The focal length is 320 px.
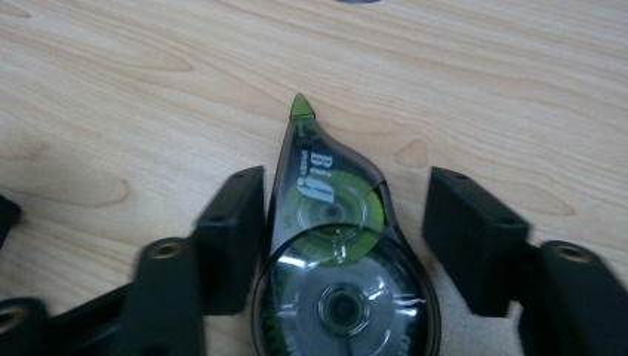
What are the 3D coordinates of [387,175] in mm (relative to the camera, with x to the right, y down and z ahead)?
(27, -1, 119)

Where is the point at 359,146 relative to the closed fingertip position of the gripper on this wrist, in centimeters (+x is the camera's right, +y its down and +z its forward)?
(0.9, -1.9, 1.4)

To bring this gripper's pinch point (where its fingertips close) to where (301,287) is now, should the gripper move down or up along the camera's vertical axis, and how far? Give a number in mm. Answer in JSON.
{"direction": "down", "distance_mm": 22}

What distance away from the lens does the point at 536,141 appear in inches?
5.06

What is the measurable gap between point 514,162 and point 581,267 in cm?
7.2

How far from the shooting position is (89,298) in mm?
96

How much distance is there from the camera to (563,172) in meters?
0.121

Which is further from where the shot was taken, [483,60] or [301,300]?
[483,60]

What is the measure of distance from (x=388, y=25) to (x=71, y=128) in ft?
0.500

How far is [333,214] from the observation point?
0.312 ft

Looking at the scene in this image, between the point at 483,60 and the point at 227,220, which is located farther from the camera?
the point at 483,60

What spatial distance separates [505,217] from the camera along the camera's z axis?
0.069 metres

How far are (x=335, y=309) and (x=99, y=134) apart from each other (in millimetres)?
113

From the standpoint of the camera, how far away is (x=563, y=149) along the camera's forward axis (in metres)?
0.127

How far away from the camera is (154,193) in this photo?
4.50 inches

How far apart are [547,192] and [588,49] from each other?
94mm

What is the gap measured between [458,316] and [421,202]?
38 mm

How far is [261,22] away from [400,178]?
0.357 feet

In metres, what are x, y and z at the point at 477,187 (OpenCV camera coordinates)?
(0.042, 0.003, 0.082)

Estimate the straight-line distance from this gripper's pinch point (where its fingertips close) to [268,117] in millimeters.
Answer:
46

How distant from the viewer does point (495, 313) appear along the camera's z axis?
0.237 feet

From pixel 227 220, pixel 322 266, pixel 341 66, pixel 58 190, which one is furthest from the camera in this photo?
pixel 341 66

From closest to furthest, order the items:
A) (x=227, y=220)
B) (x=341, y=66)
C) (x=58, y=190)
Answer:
(x=227, y=220) < (x=58, y=190) < (x=341, y=66)

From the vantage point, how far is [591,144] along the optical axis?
12.8cm

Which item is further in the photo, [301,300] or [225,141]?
[225,141]

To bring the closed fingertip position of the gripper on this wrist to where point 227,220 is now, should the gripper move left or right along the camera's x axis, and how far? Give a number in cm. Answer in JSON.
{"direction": "left", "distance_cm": 2.7}

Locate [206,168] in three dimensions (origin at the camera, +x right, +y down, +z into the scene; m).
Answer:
(-0.040, -0.003, 0.120)
